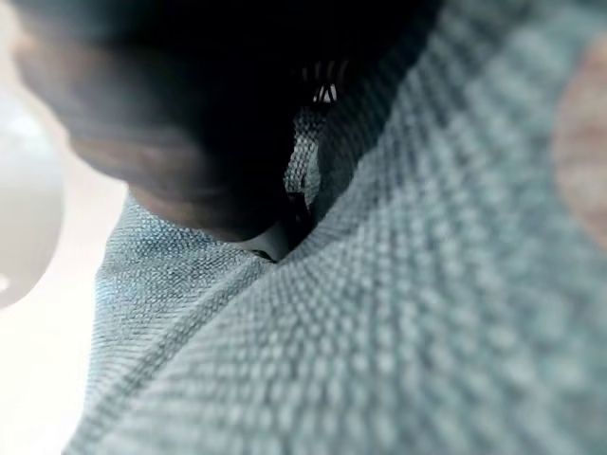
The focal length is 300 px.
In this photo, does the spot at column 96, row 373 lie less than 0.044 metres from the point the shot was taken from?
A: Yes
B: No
B: No

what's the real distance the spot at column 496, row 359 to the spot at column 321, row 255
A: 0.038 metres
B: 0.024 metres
A: 0.038 metres

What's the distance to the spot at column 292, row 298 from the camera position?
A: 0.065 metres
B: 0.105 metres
A: 0.065 metres

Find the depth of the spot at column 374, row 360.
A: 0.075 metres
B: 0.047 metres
B: 0.047 metres

